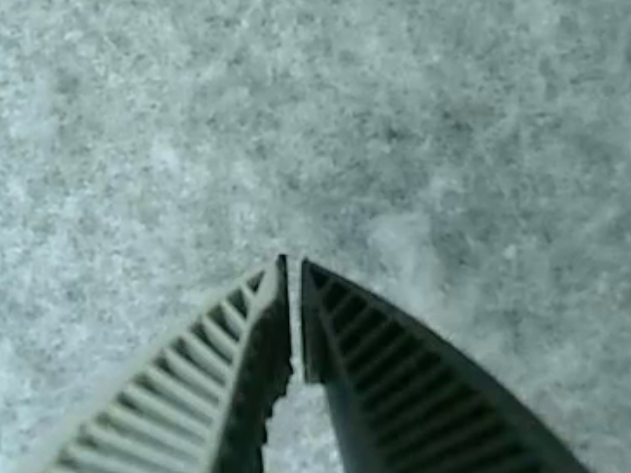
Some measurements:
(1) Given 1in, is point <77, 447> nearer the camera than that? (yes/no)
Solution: no
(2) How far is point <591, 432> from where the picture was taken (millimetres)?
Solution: approx. 144mm
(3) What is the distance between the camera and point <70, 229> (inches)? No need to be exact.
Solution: approx. 6in
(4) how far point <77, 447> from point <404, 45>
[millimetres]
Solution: approx. 87mm
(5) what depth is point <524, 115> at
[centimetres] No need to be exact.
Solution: approx. 14cm
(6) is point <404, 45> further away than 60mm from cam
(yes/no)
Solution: yes
